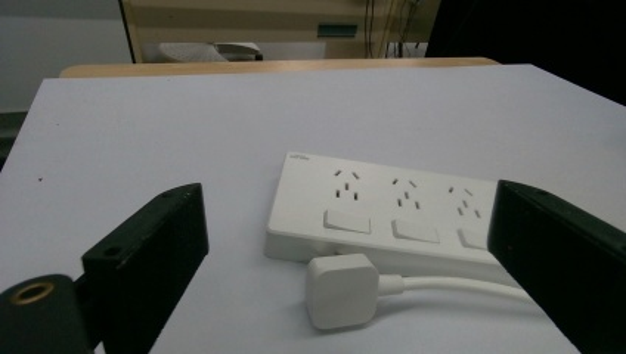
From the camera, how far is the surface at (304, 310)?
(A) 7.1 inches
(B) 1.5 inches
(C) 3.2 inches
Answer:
(A) 7.1 inches
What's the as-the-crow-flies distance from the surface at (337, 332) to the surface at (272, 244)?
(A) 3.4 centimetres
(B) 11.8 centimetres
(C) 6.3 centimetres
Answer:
(C) 6.3 centimetres
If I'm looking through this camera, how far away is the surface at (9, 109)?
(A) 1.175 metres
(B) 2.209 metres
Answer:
(A) 1.175 metres
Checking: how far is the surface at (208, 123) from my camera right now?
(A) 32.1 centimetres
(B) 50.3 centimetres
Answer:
(A) 32.1 centimetres
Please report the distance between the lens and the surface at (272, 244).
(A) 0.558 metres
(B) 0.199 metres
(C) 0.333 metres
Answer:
(B) 0.199 metres
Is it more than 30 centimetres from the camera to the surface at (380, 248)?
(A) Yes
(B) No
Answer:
(B) No
